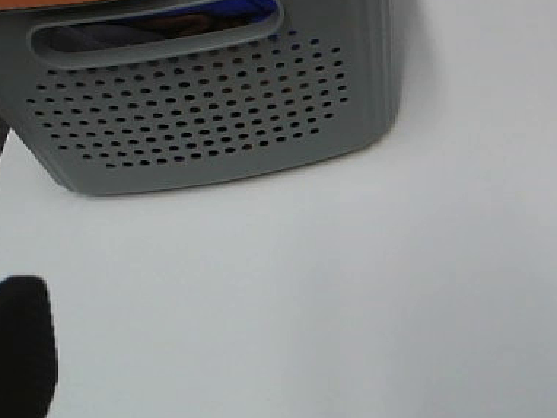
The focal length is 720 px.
Operator: Compare the depth of point (448, 58) and the grey perforated basket at (223, 95); which is closer to the camera?
Robot: The grey perforated basket at (223, 95)
Operator: From the camera, how far is point (406, 165)? Roughly is fine.
Robot: 45 centimeters
Operator: depth from camera for point (204, 41)
Roughly is fine.
Robot: 35 centimeters
Operator: Using depth, how far is point (438, 31) from the grey perforated basket at (223, 95)? Roughly is fine.
Robot: 20 centimeters
Operator: How much distance separates the camera from point (196, 229)? Roughly is fine.
Robot: 45 centimeters
Operator: Which is nearer in depth, point (438, 31) or point (118, 158)?
Robot: Point (118, 158)
Operator: How far apart, point to point, are point (204, 41) and point (314, 283)? Roughly is fine.
Robot: 15 centimeters
Operator: depth from camera for point (314, 283)
Roughly is fine.
Robot: 41 centimeters
